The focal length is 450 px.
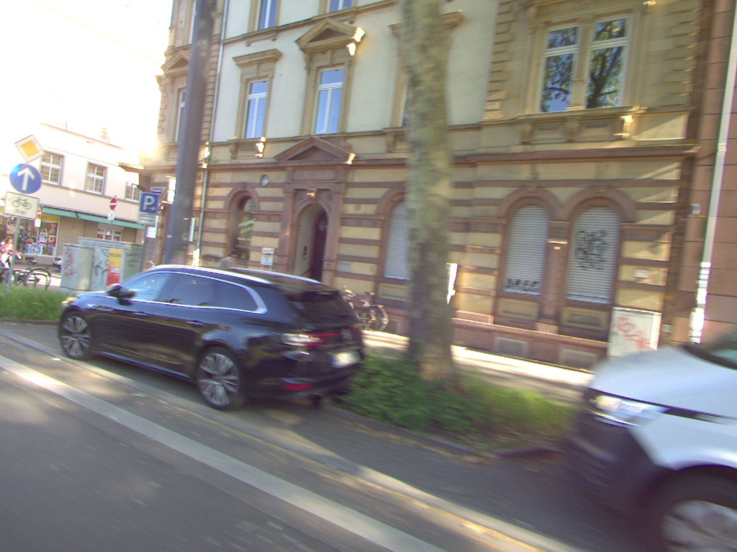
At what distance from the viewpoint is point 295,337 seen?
4617 mm

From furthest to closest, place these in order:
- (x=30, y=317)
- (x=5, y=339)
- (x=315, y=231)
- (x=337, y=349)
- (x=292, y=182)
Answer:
(x=315, y=231), (x=292, y=182), (x=30, y=317), (x=5, y=339), (x=337, y=349)

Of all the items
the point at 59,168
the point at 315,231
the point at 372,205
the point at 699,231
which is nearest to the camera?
the point at 699,231

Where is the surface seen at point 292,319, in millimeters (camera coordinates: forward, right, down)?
(4625, -786, 430)

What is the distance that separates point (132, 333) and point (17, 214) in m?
5.53

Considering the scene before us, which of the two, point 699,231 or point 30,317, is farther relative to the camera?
point 699,231

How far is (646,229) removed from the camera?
999 cm

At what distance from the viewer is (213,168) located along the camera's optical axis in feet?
54.6

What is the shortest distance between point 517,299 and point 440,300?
6.70 meters

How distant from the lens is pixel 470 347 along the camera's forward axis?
38.0 feet

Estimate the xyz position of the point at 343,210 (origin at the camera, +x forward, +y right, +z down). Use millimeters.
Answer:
(13969, -786, -1938)

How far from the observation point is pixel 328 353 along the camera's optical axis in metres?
4.82

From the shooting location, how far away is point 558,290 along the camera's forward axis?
10.8m

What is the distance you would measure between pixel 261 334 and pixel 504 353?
7.98 metres

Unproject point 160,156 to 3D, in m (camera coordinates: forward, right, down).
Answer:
(18.44, -8.59, -4.74)

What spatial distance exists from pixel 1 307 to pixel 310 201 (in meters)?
8.60

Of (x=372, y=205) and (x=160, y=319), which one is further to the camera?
(x=372, y=205)

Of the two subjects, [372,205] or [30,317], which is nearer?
[30,317]

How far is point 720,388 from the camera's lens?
2756 millimetres

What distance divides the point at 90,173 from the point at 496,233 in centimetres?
2924

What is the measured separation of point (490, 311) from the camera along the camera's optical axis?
11.5 m

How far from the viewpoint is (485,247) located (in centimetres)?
1161

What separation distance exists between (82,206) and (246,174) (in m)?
19.4
